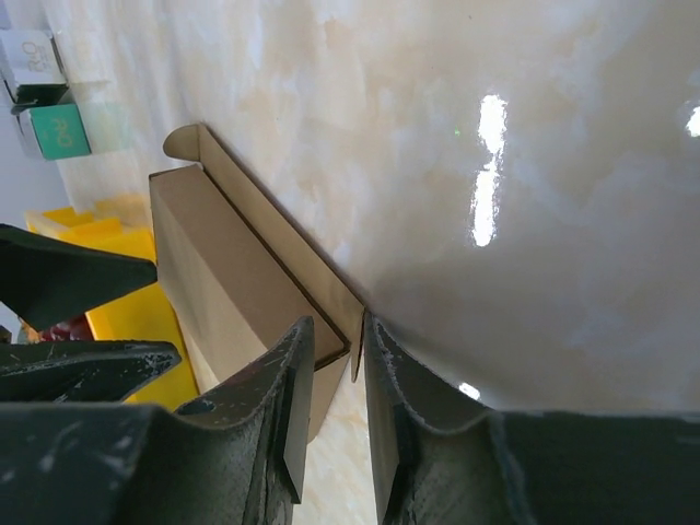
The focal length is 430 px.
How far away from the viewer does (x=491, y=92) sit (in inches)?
3.66

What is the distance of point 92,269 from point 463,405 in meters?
0.236

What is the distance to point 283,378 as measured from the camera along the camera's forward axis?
0.091 meters

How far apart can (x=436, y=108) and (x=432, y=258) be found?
0.132 ft

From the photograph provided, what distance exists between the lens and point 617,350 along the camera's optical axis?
0.090 m

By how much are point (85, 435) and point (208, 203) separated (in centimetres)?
18.0

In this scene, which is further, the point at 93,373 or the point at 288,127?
the point at 93,373

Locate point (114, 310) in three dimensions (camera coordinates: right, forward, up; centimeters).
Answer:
(-17.6, 31.8, -3.3)

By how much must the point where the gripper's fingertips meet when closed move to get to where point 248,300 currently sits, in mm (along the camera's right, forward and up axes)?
(-37, 22, 7)

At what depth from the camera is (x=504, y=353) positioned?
11.2cm

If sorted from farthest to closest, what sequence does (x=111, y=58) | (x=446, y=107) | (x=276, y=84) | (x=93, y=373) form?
(x=111, y=58) → (x=93, y=373) → (x=276, y=84) → (x=446, y=107)

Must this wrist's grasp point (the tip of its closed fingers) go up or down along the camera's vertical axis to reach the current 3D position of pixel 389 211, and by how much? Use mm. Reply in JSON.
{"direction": "up", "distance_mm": 36}

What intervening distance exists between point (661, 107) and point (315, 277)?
12.1 centimetres

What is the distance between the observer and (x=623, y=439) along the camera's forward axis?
3.3 centimetres

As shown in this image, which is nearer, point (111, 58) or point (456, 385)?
point (456, 385)

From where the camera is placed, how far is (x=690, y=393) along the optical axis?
0.081m

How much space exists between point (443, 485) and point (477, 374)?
7.5cm

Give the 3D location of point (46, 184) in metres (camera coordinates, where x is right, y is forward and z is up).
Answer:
(-0.476, 0.665, 0.128)

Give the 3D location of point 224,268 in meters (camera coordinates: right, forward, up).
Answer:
(-0.052, 0.180, -0.001)

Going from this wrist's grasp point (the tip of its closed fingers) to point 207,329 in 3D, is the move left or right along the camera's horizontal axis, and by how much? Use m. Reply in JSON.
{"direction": "left", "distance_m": 0.067}

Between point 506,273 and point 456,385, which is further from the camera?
point 456,385

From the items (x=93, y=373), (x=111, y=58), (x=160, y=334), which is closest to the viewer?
(x=93, y=373)

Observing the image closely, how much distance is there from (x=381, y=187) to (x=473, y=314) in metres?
0.045

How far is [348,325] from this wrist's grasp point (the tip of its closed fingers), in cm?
1.3

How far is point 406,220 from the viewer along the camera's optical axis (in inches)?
4.90

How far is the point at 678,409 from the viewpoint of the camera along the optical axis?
0.275 feet

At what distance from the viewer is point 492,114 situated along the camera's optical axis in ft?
0.309
